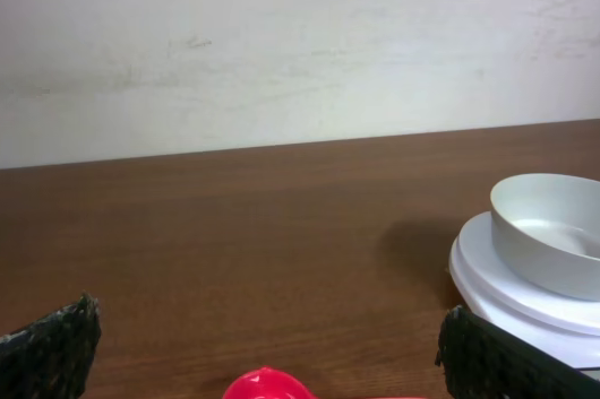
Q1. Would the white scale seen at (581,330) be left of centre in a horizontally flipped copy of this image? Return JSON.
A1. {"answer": "yes"}

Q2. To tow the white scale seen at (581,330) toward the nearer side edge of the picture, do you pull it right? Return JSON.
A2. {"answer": "yes"}

